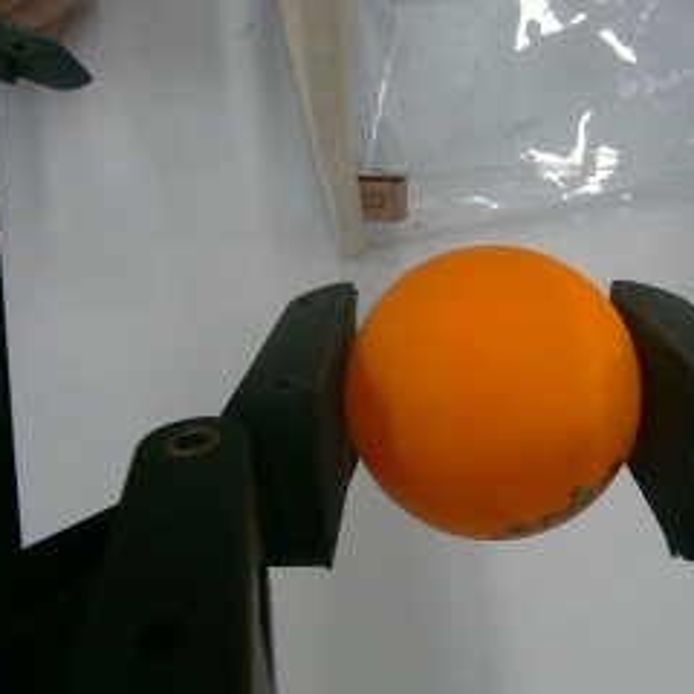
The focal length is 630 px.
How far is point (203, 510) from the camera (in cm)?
6.3
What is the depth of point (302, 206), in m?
0.281
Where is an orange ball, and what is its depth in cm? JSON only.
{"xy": [493, 371], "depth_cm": 8.4}
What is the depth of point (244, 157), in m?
0.287
